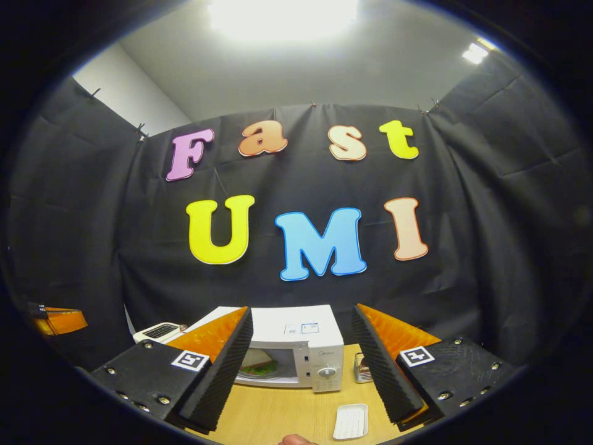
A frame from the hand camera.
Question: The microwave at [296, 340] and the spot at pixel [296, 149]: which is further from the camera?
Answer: That would be the spot at pixel [296, 149].

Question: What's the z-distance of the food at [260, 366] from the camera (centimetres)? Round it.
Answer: It's 45 centimetres away.

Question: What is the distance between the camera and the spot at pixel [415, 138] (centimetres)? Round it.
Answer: 85 centimetres from the camera.

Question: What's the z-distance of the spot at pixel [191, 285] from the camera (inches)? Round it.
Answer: 28 inches from the camera.

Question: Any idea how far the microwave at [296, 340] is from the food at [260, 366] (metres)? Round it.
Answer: roughly 0.23 metres

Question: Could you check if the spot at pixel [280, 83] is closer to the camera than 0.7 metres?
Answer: nope

